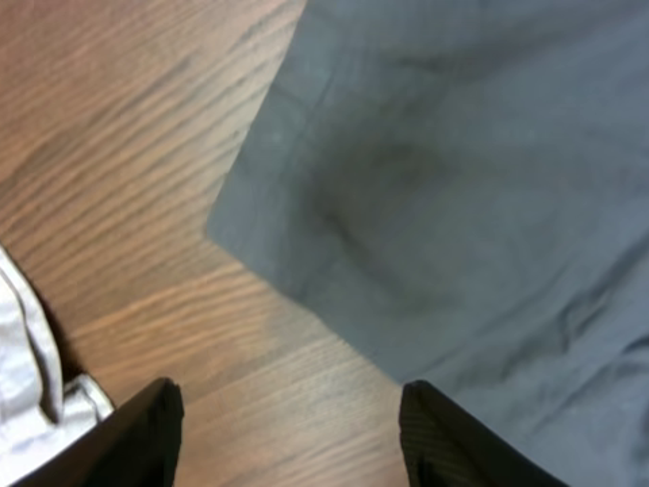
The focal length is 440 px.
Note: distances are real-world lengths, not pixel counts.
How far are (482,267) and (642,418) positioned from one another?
0.142m

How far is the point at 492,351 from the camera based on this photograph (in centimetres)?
28.9

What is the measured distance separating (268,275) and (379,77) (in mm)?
138

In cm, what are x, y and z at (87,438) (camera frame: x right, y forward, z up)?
(-3.6, 6.3, -3.0)

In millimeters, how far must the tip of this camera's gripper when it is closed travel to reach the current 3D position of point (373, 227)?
186

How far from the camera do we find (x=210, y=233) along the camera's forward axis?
28.0 centimetres

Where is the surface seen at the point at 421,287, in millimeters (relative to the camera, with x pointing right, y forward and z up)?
(60, 281, -28)

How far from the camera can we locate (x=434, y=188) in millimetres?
262

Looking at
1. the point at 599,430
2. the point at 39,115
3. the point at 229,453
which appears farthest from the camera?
the point at 229,453

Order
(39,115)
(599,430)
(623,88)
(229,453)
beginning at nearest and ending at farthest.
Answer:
(623,88), (39,115), (599,430), (229,453)

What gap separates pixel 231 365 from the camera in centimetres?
31.2

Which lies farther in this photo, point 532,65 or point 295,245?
point 295,245

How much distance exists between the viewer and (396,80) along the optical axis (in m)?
0.246

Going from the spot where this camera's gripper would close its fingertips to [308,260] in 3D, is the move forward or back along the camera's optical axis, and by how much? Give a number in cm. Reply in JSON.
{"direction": "forward", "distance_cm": 18.5}

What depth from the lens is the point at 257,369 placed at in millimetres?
313

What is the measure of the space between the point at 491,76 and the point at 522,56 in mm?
17

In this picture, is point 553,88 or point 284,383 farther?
point 284,383

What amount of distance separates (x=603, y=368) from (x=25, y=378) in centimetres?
39.5

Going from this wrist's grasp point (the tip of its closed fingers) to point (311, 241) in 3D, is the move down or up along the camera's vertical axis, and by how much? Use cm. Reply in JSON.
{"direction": "up", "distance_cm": 3.6}

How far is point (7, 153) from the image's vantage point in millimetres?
263

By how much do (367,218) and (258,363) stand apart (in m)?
0.131

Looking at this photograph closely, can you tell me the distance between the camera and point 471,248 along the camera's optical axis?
27.1 cm

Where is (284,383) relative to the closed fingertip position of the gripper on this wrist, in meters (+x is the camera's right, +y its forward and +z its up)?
(-0.021, 0.222, -0.067)

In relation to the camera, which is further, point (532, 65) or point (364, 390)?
point (364, 390)

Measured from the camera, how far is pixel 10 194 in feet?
0.891

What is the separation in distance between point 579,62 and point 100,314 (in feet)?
1.081

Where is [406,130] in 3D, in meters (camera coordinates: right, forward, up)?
(0.046, 0.254, 0.064)
